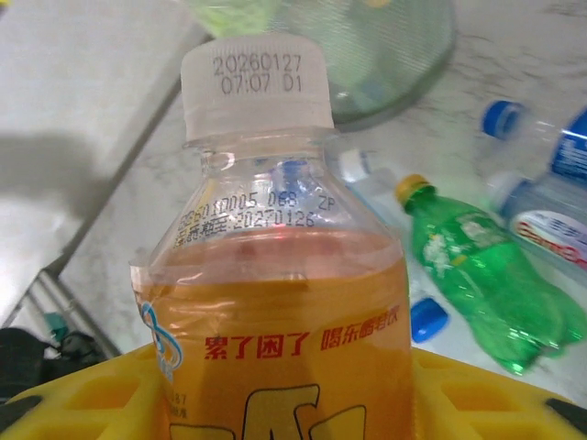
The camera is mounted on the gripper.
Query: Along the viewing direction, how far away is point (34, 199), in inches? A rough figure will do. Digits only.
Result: 24
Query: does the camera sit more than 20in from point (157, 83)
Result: yes
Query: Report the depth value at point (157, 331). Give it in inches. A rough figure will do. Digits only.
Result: 2
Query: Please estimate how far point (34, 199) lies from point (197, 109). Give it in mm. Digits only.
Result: 696
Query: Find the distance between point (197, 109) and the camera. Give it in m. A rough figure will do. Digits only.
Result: 0.06
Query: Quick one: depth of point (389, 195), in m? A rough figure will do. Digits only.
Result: 0.36
